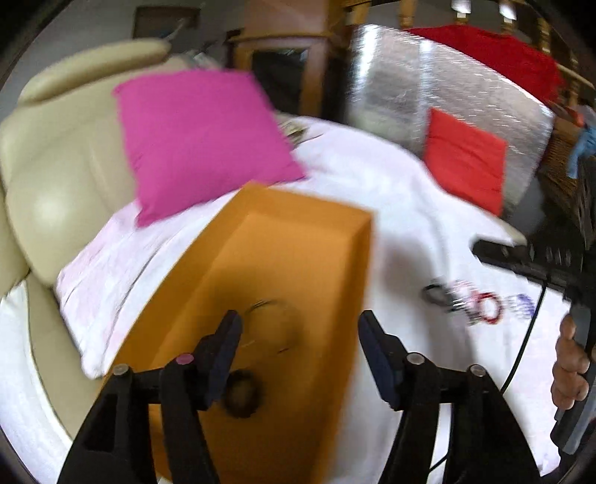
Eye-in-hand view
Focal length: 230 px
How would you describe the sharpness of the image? The image is somewhat blurry, particularly in the background.
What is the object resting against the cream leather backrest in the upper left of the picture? A bright pink cushion
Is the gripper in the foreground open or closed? The gripper is open, with a clear gap between its black fingers.
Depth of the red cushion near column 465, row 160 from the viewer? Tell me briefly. From the lens, the red cushion near column 465, row 160 is about 662 mm away.
